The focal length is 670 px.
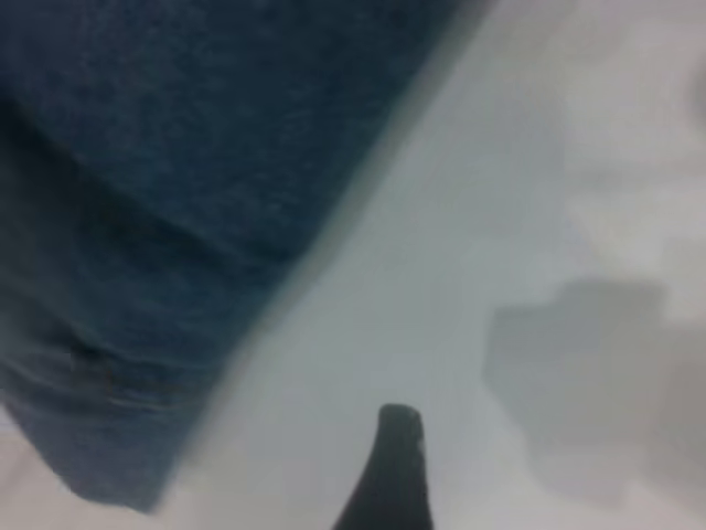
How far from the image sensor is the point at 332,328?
216 mm

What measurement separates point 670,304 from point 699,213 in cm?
2.3

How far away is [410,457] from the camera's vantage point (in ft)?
0.338

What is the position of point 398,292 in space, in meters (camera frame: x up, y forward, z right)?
(-0.006, 0.203, 0.016)

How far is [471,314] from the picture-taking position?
0.633 feet

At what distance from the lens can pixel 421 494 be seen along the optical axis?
9.0 centimetres

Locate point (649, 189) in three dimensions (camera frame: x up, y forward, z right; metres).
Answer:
(0.020, 0.164, 0.073)

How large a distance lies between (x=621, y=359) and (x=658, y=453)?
25mm

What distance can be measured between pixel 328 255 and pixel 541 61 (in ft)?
0.272

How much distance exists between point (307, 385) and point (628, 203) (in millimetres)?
114

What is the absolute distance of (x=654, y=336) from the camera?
0.166 metres

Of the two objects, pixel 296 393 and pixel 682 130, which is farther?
pixel 296 393

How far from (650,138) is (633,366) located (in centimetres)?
5.6

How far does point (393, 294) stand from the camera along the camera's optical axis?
0.669ft

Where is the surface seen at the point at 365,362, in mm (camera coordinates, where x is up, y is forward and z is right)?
(-29, 212, 6)

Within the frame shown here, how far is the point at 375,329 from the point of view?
0.685 feet

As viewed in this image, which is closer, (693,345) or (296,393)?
(693,345)

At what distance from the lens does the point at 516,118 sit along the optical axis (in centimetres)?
17.9

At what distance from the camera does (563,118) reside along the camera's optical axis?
0.173 meters
